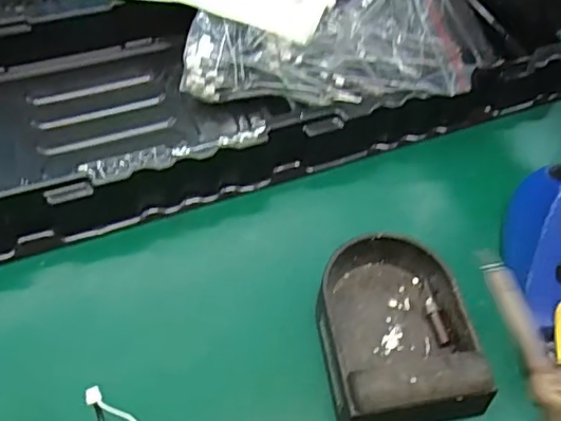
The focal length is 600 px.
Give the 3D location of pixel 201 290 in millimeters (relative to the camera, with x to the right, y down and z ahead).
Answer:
(-47, 47, 362)

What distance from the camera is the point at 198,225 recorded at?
1.266 ft

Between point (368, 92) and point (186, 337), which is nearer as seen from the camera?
point (186, 337)

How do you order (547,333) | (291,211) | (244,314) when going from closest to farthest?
(547,333), (244,314), (291,211)

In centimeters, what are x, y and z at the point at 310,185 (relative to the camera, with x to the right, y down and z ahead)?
(2.1, -1.7, 41.1)

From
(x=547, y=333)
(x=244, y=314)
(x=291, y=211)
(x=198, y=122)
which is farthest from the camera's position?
(x=198, y=122)

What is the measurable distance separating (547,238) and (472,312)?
0.066 m

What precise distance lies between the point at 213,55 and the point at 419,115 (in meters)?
0.152

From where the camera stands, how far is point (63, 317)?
339 millimetres

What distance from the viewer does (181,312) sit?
0.350m

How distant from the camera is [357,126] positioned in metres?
0.400

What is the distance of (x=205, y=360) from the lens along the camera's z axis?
0.336m

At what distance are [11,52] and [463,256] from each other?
350 millimetres

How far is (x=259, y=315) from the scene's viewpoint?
0.355 meters

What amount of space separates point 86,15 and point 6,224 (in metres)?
0.179

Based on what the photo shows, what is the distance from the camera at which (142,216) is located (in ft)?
1.252

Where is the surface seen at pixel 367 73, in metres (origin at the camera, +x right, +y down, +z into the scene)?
(0.064, -0.100, 0.432)

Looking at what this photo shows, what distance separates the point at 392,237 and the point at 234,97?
0.532 feet

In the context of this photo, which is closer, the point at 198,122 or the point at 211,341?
the point at 211,341

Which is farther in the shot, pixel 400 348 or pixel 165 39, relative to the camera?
pixel 165 39

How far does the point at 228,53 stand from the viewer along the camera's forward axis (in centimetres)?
42.8

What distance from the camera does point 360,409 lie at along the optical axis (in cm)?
27.7

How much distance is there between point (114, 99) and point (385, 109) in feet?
0.664
